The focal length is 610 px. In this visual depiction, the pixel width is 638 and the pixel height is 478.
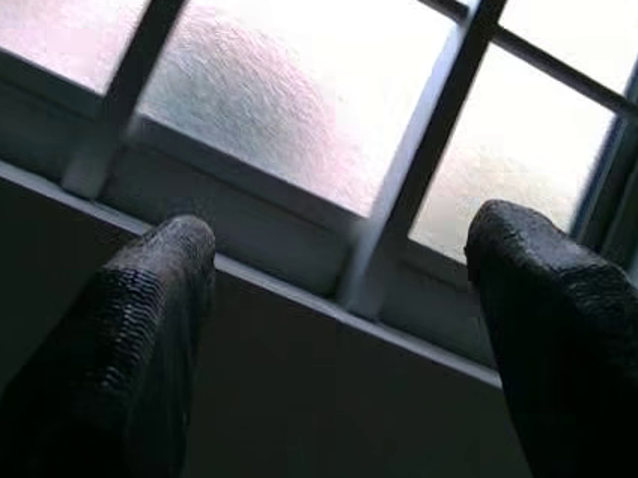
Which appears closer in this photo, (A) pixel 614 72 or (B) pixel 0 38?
(B) pixel 0 38

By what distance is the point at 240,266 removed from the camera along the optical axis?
1.147 feet

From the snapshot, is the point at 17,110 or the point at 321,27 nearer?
the point at 17,110

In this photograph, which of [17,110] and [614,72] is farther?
[614,72]

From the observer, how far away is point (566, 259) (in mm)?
80

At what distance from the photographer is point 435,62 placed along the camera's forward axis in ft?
1.374

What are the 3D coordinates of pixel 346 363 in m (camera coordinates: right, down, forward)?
(0.014, 0.063, 0.321)

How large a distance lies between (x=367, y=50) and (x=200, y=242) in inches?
13.56

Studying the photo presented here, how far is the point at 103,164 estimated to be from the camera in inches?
12.89

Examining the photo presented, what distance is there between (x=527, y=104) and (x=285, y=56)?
0.617 feet

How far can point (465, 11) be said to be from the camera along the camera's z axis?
0.408m

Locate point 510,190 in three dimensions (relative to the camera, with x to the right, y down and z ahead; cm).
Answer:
(14.3, -3.7, 46.0)

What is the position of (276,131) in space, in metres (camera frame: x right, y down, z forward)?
(-0.029, -0.073, 0.402)

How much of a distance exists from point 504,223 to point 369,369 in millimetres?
240

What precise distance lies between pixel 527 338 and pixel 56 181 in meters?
0.323

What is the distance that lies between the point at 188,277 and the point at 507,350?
0.048 meters

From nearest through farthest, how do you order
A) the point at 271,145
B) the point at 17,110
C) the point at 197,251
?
the point at 197,251 < the point at 17,110 < the point at 271,145

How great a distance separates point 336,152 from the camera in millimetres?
413

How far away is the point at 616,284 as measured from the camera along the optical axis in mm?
73

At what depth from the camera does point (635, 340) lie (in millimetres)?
65

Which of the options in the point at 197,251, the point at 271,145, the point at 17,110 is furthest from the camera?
the point at 271,145

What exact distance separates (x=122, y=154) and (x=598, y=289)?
1.002 feet

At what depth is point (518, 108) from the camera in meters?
0.453
